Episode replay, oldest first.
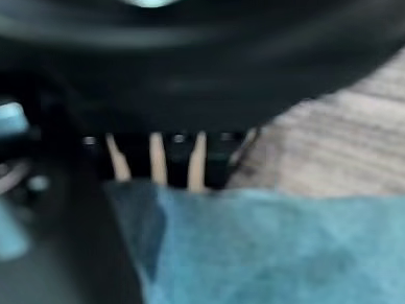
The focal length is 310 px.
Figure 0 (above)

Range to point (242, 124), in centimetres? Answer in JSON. {"result_cm": 7.6}
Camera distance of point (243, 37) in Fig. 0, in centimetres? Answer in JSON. {"result_cm": 5.0}
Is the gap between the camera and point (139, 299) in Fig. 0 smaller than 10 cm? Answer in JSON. {"result": true}
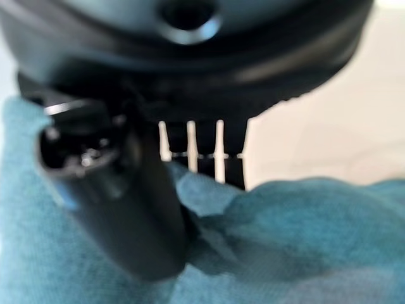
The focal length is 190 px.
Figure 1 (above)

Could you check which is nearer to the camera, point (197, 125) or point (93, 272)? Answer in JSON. {"result": "point (93, 272)"}
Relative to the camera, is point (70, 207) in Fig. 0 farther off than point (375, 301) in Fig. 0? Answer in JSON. {"result": false}
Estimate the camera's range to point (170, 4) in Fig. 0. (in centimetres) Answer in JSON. {"result_cm": 4.6}
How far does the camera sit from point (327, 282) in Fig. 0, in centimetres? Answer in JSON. {"result_cm": 15.2}
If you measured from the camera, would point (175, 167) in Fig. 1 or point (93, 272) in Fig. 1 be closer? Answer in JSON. {"result": "point (93, 272) in Fig. 1"}
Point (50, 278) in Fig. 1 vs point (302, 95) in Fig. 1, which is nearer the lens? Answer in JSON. {"result": "point (302, 95) in Fig. 1"}
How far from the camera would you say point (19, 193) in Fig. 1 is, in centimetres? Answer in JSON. {"result_cm": 9.7}
